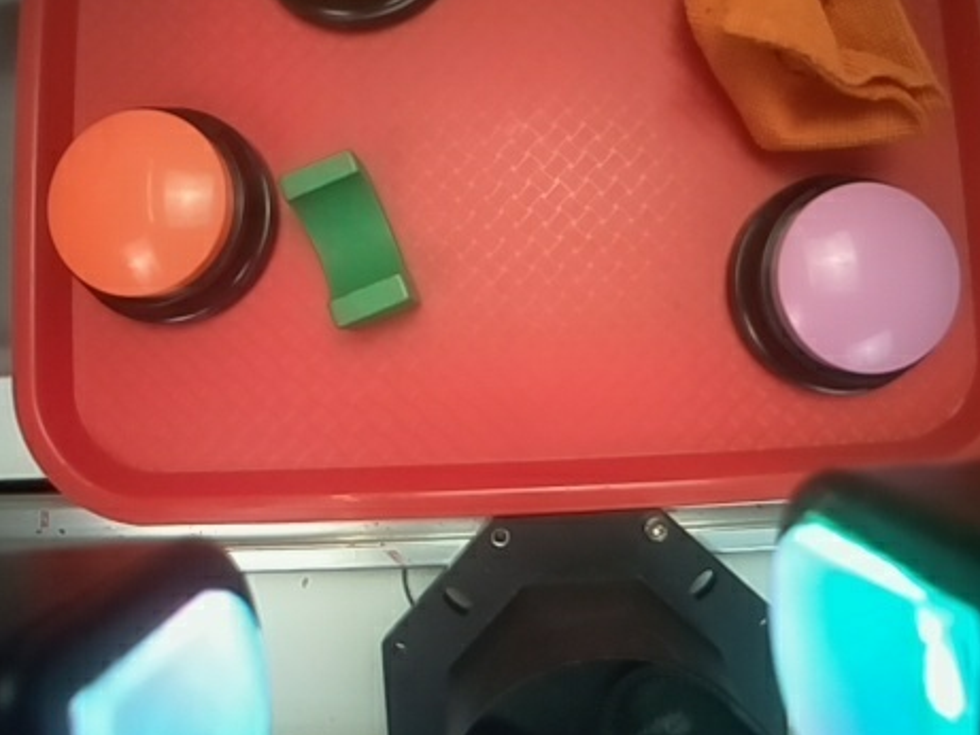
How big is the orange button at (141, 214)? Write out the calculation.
Real span ≈ 6.7 cm
Edge pixels: (141, 111), (141, 296)
Apparent span = 296 - 111 = 185 px
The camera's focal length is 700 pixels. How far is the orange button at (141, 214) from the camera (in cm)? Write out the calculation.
Depth = focal length * real span / apparent span = 700 * 6.7 / 185 = 25.4 cm
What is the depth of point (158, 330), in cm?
27.8
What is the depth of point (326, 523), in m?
0.280
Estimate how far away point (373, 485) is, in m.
0.270
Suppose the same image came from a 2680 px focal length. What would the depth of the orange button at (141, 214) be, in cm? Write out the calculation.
Depth = focal length * real span / apparent span = 2680 * 6.7 / 185 = 97.1 cm
